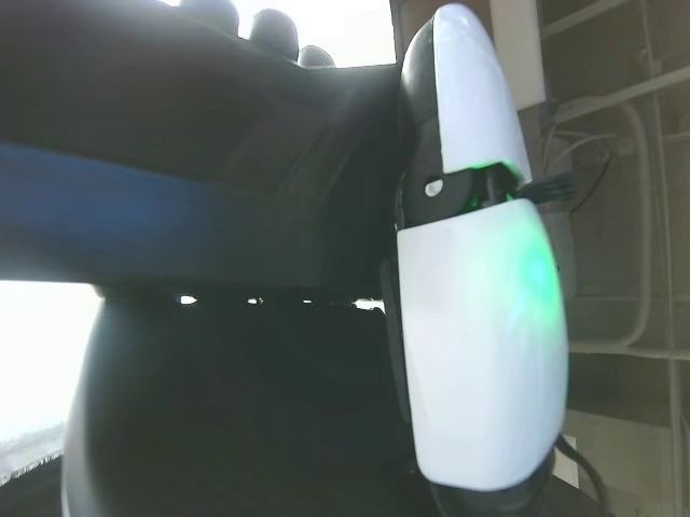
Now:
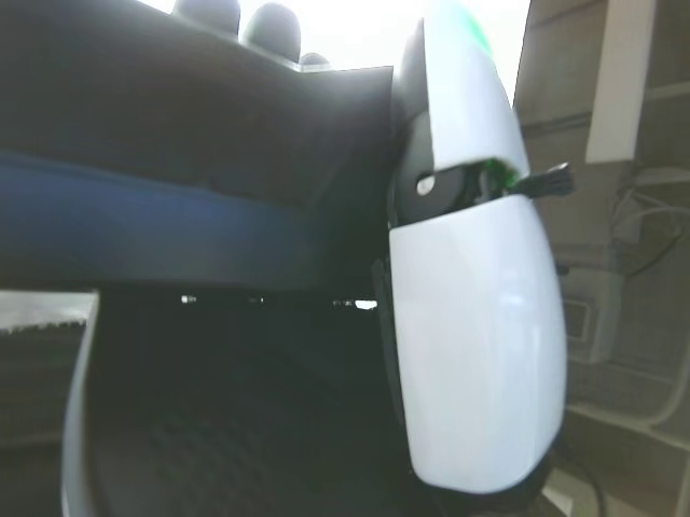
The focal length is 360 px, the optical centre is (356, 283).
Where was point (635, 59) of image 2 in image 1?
[523, 0]
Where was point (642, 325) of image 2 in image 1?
[596, 254]
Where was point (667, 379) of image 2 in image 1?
[632, 298]
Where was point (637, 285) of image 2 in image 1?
[583, 218]
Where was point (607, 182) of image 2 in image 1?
[529, 126]
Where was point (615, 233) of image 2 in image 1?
[549, 174]
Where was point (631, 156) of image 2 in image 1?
[544, 97]
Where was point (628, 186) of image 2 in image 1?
[549, 126]
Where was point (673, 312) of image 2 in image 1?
[621, 234]
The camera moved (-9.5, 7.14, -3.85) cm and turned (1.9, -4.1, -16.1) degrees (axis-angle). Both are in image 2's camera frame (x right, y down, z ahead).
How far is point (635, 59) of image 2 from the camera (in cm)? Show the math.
In image 1: (523, 0)
Lens distortion: too large to triangulate
Depth by eye ≈ 168.6 cm
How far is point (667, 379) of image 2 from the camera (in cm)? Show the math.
In image 1: (632, 298)
Lens distortion: too large to triangulate
Depth by eye ≈ 194.8 cm
